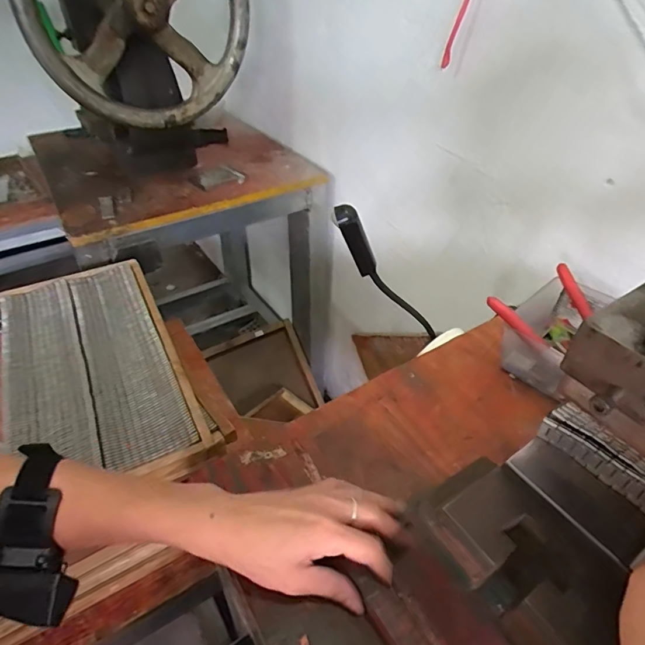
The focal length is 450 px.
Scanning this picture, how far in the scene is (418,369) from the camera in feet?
1.647

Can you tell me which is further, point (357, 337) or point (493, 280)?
point (357, 337)

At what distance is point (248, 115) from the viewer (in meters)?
1.130

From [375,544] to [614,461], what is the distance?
0.525 ft

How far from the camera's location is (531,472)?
0.289 m

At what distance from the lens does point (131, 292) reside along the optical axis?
0.668m

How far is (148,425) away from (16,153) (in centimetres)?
167.2

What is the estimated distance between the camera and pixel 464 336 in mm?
554

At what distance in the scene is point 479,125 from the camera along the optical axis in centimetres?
63.2

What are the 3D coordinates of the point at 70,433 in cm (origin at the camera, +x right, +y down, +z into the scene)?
(-26.4, 11.7, 47.5)

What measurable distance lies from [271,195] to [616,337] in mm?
755

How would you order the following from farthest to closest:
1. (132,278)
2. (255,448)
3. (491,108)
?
(132,278), (491,108), (255,448)

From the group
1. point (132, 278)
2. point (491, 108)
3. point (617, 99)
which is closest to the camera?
point (617, 99)

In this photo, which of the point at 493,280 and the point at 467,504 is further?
the point at 493,280

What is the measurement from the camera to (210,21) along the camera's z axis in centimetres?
83.3

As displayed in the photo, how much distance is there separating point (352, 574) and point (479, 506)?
4.26 inches

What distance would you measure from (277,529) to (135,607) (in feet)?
1.138

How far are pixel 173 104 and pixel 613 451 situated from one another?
925 millimetres

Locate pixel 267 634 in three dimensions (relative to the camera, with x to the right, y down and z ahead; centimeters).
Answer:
(-3.8, 21.5, 31.2)

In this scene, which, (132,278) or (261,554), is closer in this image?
(261,554)

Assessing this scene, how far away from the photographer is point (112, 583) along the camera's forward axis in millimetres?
526

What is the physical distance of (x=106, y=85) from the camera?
0.742 metres

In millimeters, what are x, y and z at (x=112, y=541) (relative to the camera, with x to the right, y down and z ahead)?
(-141, 147, 304)
